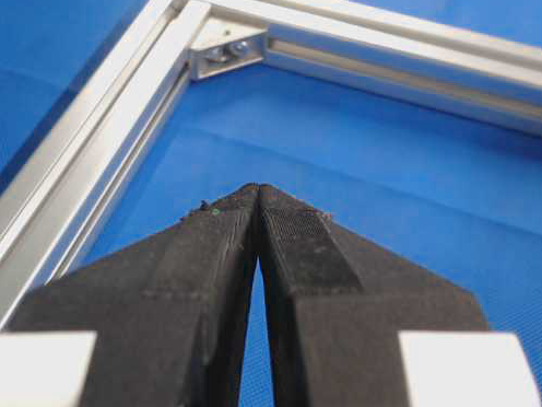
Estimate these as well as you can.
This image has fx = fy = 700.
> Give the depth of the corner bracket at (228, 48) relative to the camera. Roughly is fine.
Close to 343 millimetres.
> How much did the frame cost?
The photo doesn't show what the frame cost, so I can't tell.
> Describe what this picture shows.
Two dark gripper fingers with white patches point towards a blue surface, with silvery metal rails meeting at a corner joined by a bracket.
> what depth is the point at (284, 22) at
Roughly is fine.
About 339 millimetres from the camera.
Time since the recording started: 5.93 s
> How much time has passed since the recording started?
5.93 s
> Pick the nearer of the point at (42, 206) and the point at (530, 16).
It looks like the point at (42, 206) is nearer.
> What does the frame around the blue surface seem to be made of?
Silvery metal, probably aluminium
